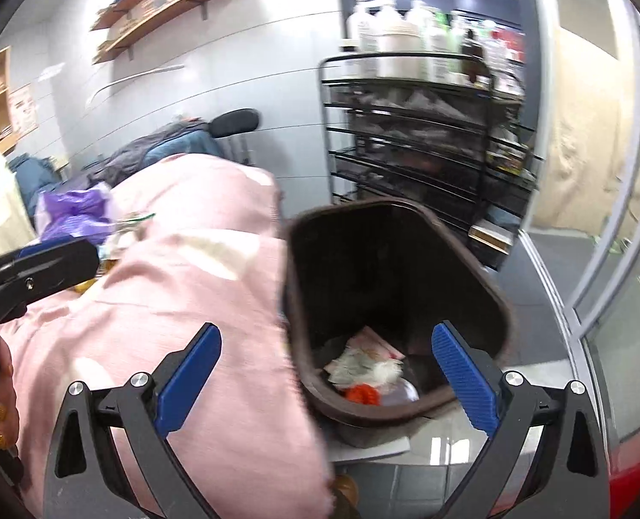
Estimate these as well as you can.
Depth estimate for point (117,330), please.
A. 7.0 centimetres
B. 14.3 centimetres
B
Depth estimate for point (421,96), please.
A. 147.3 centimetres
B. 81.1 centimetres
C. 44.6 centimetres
C
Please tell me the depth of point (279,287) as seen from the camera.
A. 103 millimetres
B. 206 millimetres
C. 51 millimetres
B
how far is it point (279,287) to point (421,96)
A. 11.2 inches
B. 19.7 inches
B
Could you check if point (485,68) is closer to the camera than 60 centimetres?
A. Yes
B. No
A
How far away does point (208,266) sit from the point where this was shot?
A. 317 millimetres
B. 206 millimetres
B
